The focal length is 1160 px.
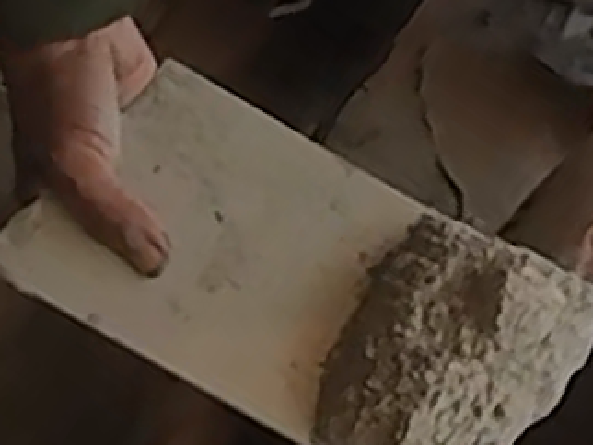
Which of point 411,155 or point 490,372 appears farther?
point 411,155

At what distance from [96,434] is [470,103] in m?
0.504

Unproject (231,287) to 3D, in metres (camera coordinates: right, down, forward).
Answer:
(-0.028, 0.028, 0.502)

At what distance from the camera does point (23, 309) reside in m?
1.104

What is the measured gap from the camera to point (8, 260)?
1.578 ft

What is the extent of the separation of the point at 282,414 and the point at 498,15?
2.707 feet

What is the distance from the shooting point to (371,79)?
122.8cm

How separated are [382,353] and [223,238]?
0.284 feet

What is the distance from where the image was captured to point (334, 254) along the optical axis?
0.517 meters

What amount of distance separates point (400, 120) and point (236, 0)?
0.210 m

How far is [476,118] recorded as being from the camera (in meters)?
1.204

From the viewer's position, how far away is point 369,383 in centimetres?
47.5

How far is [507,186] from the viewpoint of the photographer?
1.175 meters

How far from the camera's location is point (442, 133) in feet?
3.945

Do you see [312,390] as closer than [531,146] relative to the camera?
Yes

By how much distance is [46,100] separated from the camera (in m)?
0.473

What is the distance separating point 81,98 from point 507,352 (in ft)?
0.664

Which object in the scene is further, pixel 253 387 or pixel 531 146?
pixel 531 146

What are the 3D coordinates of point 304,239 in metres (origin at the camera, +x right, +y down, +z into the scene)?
(0.003, 0.008, 0.516)

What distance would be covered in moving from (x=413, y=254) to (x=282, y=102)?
68.5 cm

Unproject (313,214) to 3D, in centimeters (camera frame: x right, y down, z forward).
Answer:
(0.7, -0.4, 52.2)
